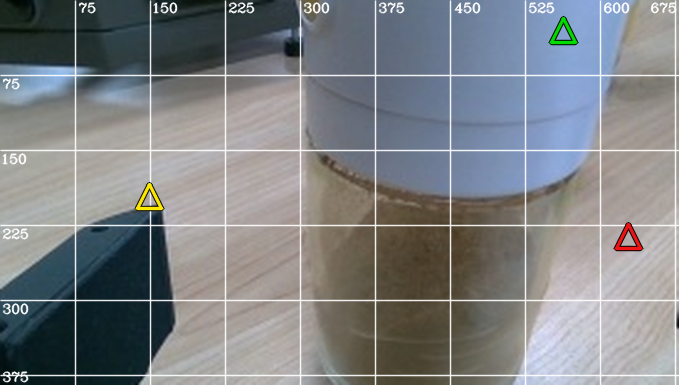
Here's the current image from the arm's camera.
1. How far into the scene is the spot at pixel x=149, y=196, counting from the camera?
Roughly 24.0 cm from the viewpoint.
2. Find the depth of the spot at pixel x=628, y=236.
Somewhere near 21.9 cm.
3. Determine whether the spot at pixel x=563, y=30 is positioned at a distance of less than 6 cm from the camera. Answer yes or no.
No
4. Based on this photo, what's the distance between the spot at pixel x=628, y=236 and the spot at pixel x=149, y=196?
It's about 20.7 cm.
